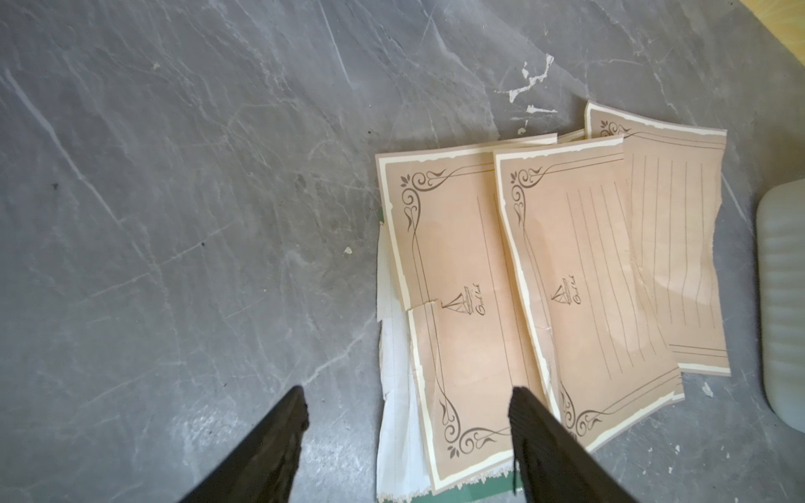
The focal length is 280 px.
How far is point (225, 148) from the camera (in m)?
0.16
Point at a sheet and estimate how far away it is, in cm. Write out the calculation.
Position in the image: (563, 189)
Endpoints: (554, 146), (623, 429)
Size in the image = sqrt((623 - 554)**2 + (429 - 146)**2) = 291 px
Physical size ~ 18.4 cm
Distance = focal length * physical size / size in the image = 280 * 18.4 / 291 = 17.7 cm
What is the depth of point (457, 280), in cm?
17.8
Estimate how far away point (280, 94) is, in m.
0.17
